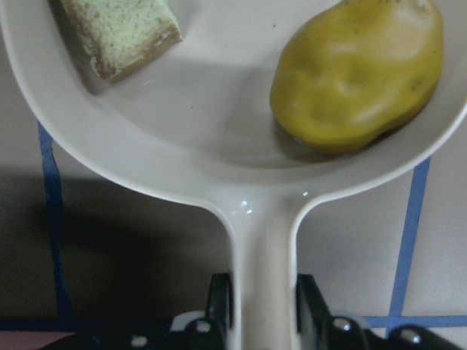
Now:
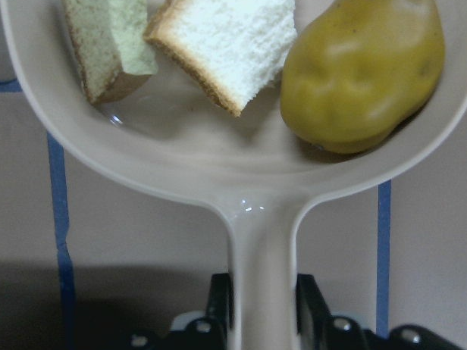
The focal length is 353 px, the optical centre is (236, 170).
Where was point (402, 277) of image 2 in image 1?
[435, 218]
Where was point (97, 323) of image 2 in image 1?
[88, 241]
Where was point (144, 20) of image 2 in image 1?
out of view
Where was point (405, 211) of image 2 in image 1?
[450, 143]
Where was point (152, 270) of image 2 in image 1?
hidden
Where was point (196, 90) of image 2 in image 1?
out of view
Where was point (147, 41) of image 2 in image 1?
out of view
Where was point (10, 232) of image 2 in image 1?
out of view
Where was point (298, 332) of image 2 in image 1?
moved
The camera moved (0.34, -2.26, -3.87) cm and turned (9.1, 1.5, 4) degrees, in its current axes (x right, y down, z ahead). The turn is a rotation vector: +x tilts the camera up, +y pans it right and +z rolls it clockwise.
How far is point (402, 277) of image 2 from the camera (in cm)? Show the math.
Match in image 1: (435, 218)
Lens distortion: small
With the camera's turn undone = (435, 218) rotated by (-9.1, -1.5, -4) degrees = (434, 261)
Disparity in x = 434 - 402 = 32 px
Pixels from centre = 434 - 236 = 198 px
Depth = (focal length * move right - pixels from centre * move ahead) / disparity = (353 * 0.34 - 198 * (-3.87)) / 32 = (120.02 - (-766.26)) / 32 = 886.28 / 32 = 27.7 cm
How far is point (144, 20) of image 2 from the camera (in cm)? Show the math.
Match in image 1: out of view, so can't triangulate
Depth: about 16.0 cm
